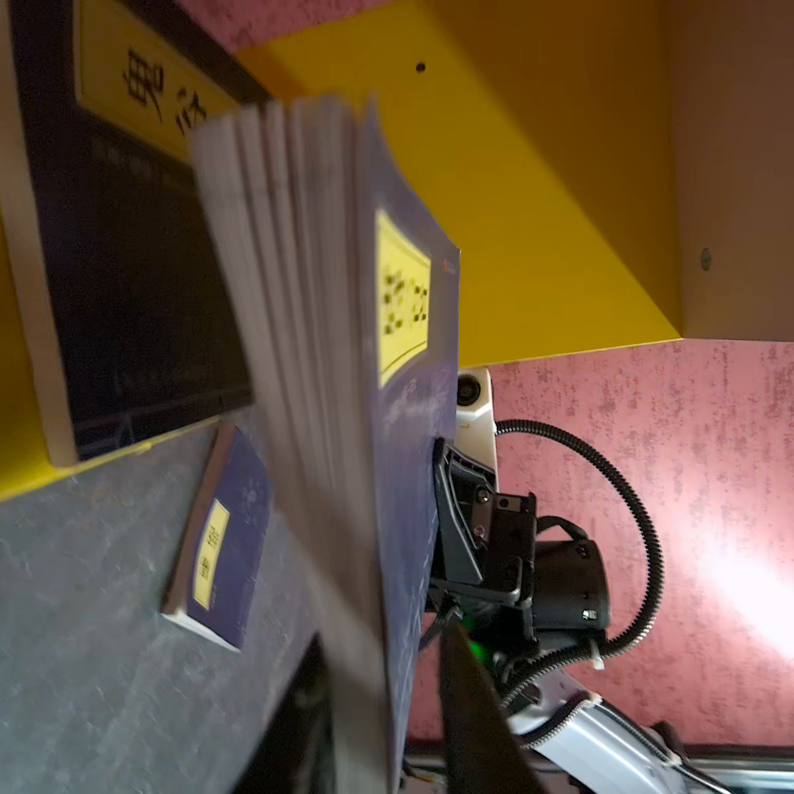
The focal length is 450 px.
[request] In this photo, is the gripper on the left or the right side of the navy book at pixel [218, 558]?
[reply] right
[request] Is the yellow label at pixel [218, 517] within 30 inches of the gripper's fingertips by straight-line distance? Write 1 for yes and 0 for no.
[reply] 1
